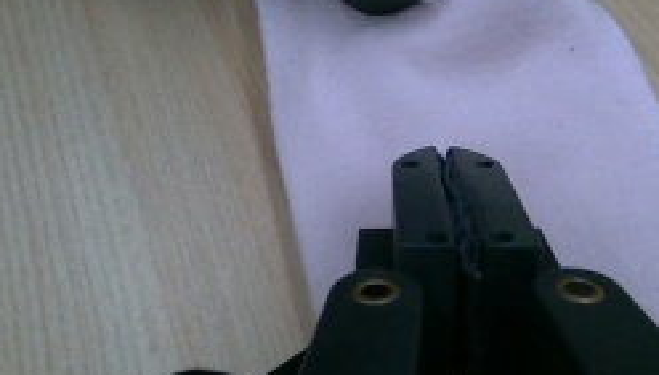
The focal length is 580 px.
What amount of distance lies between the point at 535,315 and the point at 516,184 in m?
0.04

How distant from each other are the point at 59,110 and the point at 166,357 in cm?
6.1

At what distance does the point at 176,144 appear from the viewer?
126 millimetres

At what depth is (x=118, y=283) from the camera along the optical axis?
0.11 metres

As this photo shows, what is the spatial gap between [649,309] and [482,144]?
0.130 feet

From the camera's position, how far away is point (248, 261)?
11.4cm

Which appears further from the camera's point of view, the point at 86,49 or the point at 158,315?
the point at 86,49

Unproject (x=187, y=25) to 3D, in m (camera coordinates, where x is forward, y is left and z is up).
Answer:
(0.141, 0.034, 0.039)

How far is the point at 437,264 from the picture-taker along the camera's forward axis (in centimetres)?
6.8

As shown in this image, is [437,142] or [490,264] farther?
[437,142]

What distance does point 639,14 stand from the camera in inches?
5.31

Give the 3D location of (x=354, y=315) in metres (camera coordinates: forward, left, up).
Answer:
(0.062, -0.003, -0.013)

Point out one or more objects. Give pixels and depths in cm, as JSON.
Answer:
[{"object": "sock", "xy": [495, 89], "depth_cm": 11.2}]

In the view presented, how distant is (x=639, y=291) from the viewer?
9.0cm

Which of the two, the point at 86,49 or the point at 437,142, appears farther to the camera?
the point at 86,49

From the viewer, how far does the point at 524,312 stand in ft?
0.22

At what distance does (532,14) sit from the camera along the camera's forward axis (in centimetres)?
11.4
